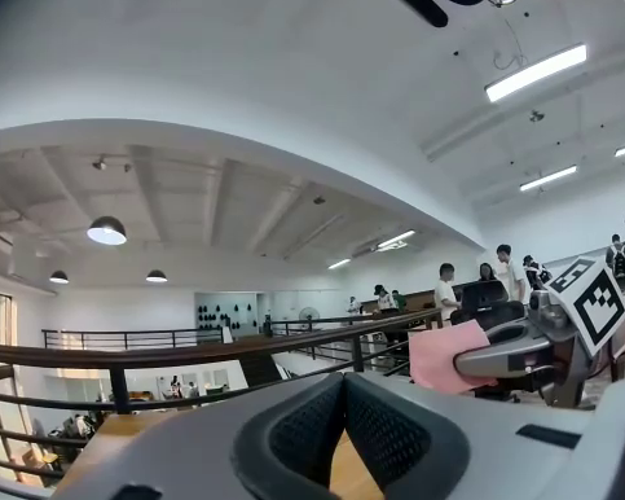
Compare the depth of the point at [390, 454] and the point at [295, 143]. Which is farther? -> The point at [295, 143].
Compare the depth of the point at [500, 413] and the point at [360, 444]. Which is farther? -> The point at [360, 444].
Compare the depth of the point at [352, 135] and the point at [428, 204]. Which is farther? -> The point at [428, 204].
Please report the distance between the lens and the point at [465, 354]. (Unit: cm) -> Approximately 14.9 centimetres.
